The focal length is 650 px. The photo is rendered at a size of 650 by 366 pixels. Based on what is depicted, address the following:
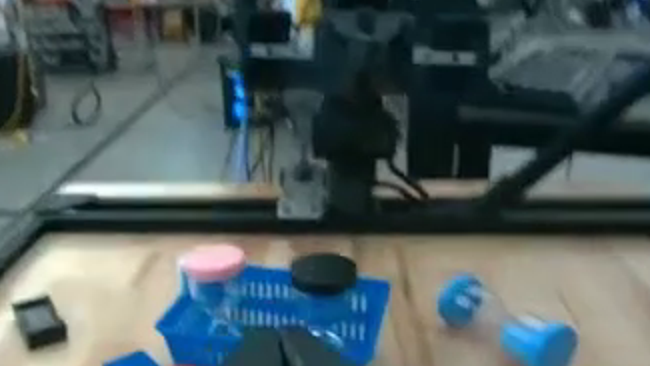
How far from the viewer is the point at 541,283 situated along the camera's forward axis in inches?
25.09

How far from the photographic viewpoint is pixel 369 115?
695mm

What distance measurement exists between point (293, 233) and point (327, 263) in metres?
0.303

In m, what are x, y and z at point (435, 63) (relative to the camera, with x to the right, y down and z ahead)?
(0.081, -0.091, 0.530)

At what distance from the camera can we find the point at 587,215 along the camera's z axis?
753 mm

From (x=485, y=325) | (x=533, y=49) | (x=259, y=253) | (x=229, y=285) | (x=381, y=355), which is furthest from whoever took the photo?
(x=533, y=49)

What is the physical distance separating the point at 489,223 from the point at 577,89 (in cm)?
36.7

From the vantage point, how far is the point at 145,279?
62.9 cm

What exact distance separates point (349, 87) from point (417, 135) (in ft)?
1.885

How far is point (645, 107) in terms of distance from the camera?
100.9 centimetres

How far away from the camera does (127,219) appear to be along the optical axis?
2.446 ft

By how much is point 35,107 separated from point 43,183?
1373mm

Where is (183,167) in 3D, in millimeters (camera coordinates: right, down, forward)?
(-824, -93, 3679)

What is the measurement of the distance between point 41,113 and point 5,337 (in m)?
4.737

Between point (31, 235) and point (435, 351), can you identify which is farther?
point (31, 235)

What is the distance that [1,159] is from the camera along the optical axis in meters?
3.857

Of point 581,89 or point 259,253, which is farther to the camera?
point 581,89

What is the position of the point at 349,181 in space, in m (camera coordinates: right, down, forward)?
(0.023, -0.001, 0.730)

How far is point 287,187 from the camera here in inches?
31.72

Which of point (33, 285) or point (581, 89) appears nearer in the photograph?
point (33, 285)

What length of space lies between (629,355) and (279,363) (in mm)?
511

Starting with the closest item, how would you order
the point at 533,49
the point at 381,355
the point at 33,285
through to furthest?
the point at 381,355 → the point at 33,285 → the point at 533,49

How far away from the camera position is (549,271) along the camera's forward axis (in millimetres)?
660
